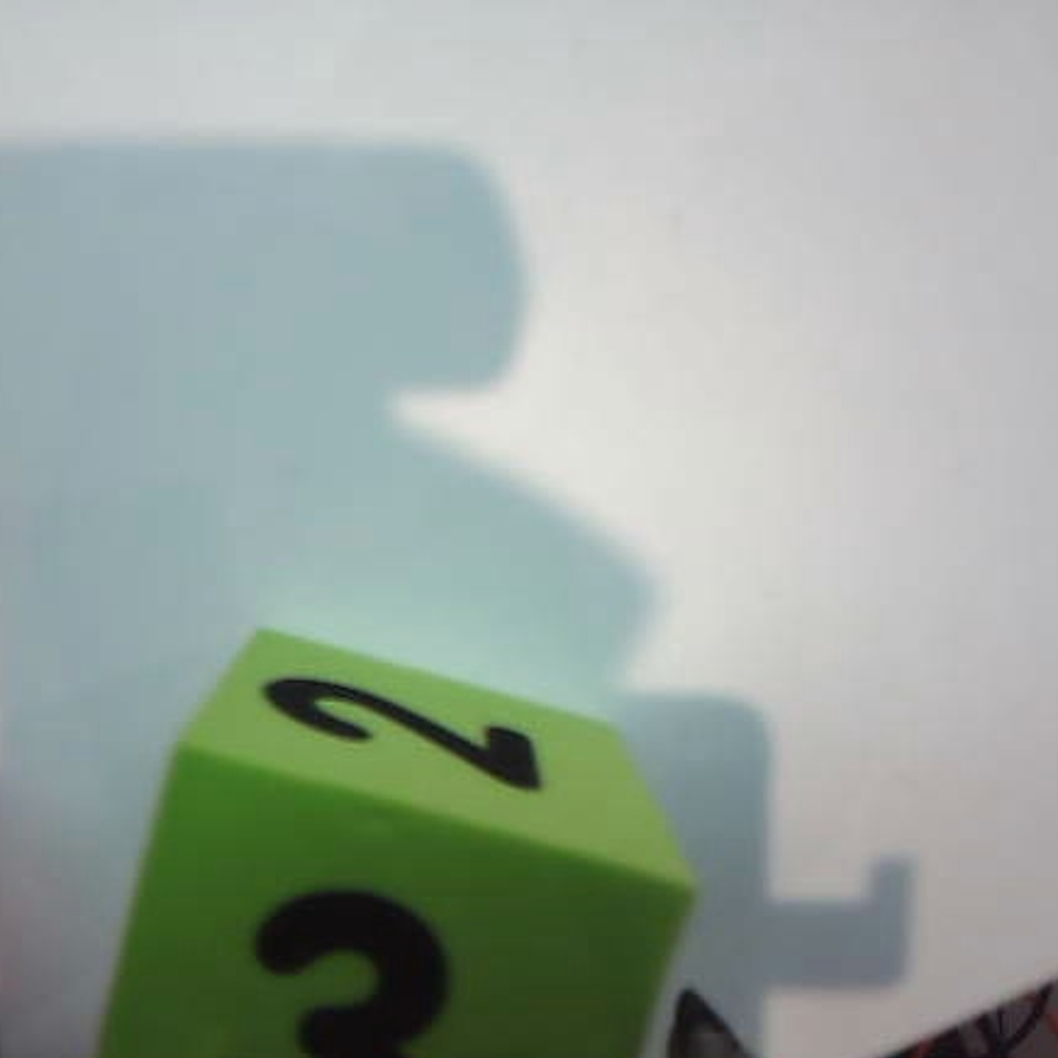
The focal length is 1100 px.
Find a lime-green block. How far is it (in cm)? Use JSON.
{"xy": [415, 895], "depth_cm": 10.1}
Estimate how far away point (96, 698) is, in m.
0.15
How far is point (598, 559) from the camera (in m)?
0.14
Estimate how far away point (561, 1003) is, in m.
0.10
